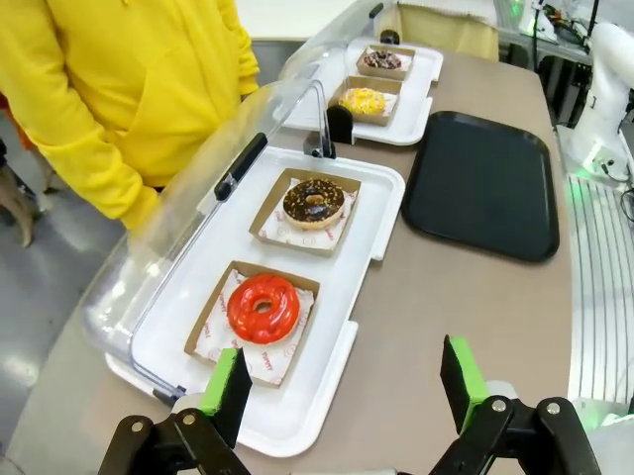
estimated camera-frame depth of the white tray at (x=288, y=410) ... 386 millimetres
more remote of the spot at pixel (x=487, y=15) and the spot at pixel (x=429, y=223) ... the spot at pixel (x=487, y=15)
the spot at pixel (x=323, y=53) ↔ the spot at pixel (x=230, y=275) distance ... 466 millimetres
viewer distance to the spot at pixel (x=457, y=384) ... 114 millimetres
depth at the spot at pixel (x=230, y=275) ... 476 millimetres
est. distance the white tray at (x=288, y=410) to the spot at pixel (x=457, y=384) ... 315 millimetres
